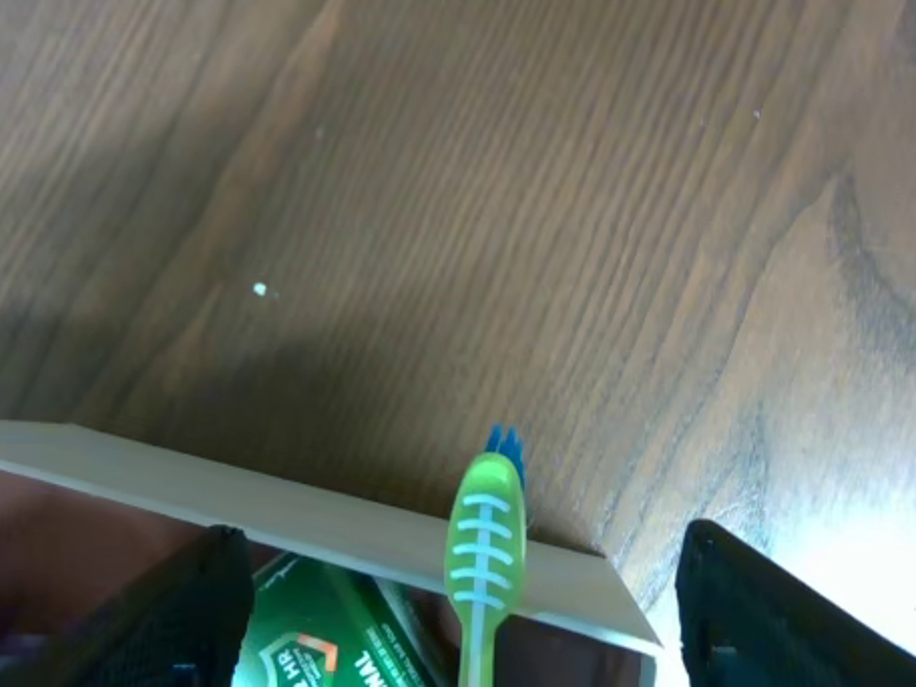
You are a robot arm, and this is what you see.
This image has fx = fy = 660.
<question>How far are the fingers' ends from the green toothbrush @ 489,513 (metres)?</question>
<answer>0.010 m.</answer>
